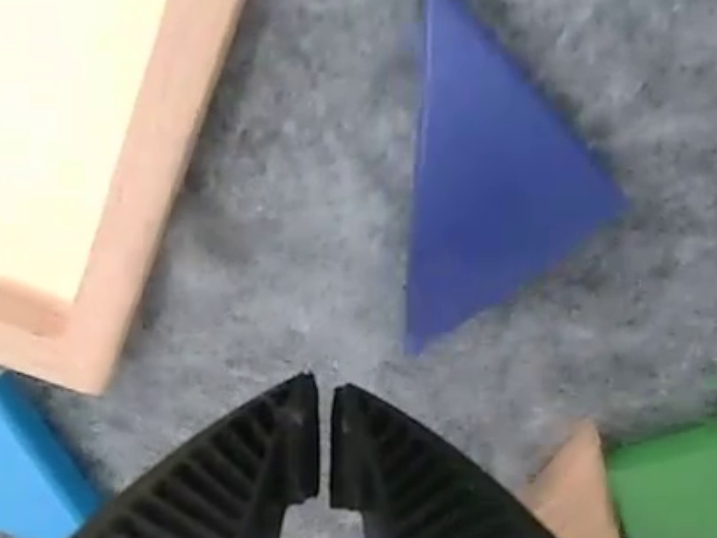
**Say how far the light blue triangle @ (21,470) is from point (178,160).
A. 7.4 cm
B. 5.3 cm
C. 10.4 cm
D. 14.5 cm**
A

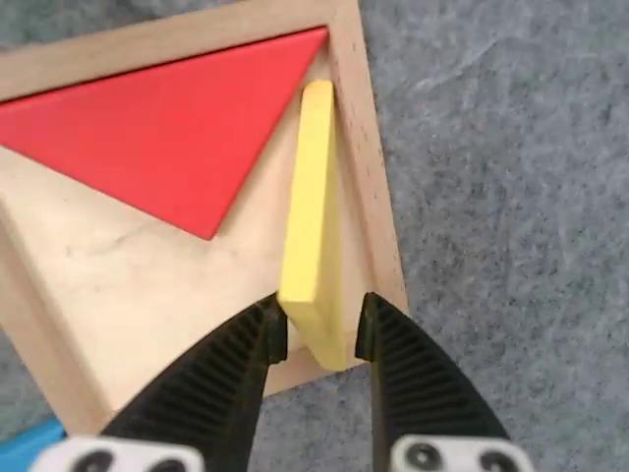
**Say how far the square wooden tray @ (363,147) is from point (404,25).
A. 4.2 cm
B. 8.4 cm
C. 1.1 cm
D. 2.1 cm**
A

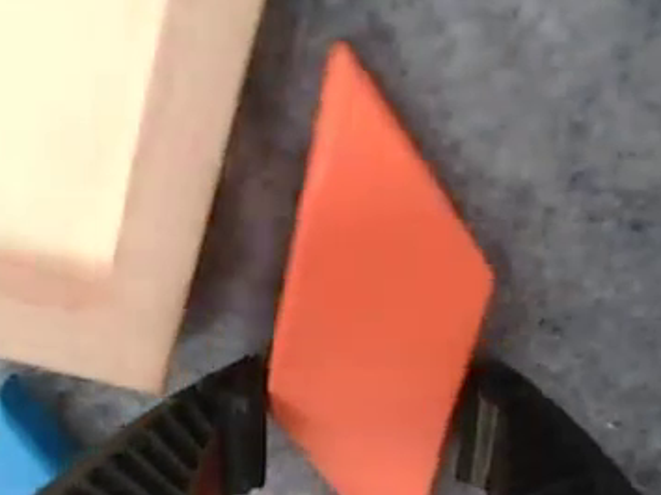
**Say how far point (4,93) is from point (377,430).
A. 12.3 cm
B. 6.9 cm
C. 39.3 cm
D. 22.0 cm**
B

